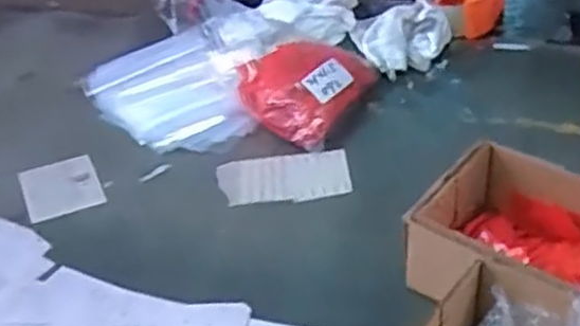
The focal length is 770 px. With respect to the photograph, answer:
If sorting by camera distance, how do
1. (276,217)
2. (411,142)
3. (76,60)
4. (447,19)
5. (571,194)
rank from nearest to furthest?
1. (571,194)
2. (276,217)
3. (411,142)
4. (447,19)
5. (76,60)

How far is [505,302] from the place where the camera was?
644 millimetres

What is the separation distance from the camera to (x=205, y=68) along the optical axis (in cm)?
106.7

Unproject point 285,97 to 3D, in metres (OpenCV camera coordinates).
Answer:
(-0.005, -0.079, 0.937)

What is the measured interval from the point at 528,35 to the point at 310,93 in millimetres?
393

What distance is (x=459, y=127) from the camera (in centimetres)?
94.5

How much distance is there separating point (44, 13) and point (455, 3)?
2.140 ft

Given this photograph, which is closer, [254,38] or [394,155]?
[394,155]

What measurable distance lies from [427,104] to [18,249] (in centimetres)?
51.6

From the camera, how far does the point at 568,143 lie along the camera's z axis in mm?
931

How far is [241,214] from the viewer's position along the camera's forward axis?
87.2 cm

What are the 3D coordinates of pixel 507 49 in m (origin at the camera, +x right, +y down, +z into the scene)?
(0.319, -0.167, 1.117)

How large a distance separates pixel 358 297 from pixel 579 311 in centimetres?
22.0

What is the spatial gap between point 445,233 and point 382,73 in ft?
1.321

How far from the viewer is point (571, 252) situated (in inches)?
28.26

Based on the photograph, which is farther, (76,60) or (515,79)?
(76,60)

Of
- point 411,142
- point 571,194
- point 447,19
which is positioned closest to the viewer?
point 571,194

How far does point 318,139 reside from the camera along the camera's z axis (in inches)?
36.71

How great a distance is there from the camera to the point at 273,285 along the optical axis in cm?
77.6

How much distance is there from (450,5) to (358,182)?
339mm

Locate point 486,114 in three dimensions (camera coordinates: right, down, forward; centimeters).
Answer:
(24.7, -6.1, 95.6)

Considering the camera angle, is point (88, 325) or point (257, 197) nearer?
point (88, 325)

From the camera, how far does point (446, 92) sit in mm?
994
